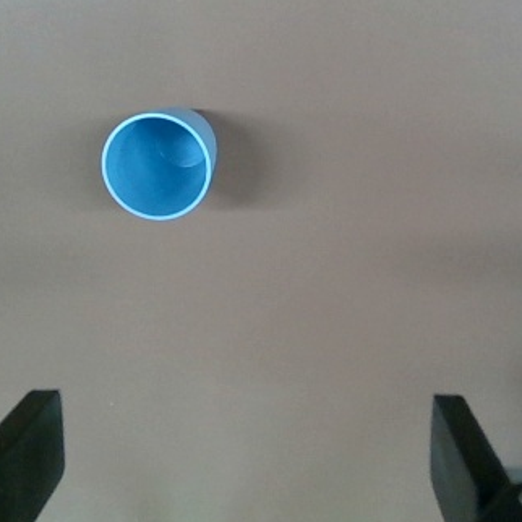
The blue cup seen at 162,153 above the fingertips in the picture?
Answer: Yes.
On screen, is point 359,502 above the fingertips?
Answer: No.
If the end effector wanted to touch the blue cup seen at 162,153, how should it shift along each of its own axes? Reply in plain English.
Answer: To get to the blue cup seen at 162,153: 0.100 m left, 0.039 m up and 0.391 m forward.
